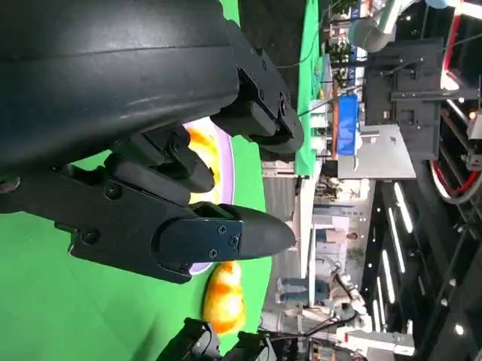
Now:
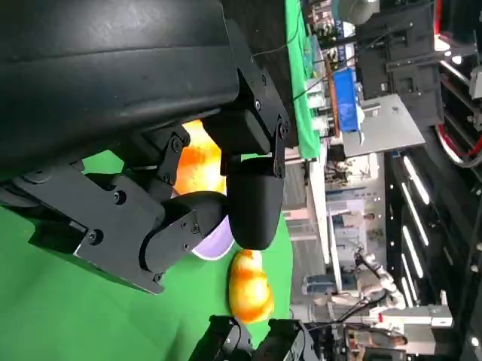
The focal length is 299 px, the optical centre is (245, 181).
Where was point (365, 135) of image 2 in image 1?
[360, 161]
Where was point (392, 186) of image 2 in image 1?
[378, 210]
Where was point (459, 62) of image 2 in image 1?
[462, 101]
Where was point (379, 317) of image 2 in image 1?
[345, 336]
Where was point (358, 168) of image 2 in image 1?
[348, 187]
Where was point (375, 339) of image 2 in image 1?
[338, 357]
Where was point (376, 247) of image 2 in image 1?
[353, 266]
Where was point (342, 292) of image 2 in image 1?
[313, 307]
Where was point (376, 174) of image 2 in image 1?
[365, 195]
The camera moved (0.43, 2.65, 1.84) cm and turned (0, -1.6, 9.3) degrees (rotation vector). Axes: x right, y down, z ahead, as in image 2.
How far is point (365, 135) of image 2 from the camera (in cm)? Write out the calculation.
Same point in image 1: (360, 161)
Lens distortion: small
Without the rotation = (360, 161) rotated by (0, 1.6, -9.3) degrees = (365, 142)
Disparity in y = 142 − 135 = 7 px, too small to triangulate
Depth ≈ 147.1 cm
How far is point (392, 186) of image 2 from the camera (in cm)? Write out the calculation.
Same point in image 1: (378, 210)
Lens distortion: small
Without the rotation = (378, 210) rotated by (0, 1.6, -9.3) degrees = (391, 188)
Disparity in y = 188 − 186 = 2 px, too small to triangulate
Depth ≈ 490.9 cm
